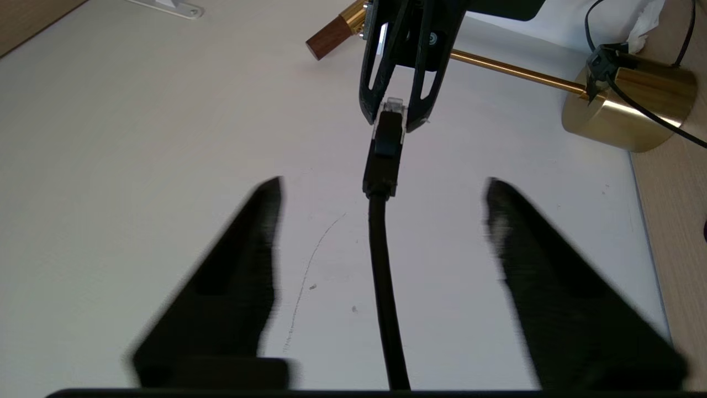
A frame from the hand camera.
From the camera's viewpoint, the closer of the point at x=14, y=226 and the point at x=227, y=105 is the point at x=14, y=226.
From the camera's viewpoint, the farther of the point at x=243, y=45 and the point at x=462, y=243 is the point at x=243, y=45.
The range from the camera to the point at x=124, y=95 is 46.0 cm.
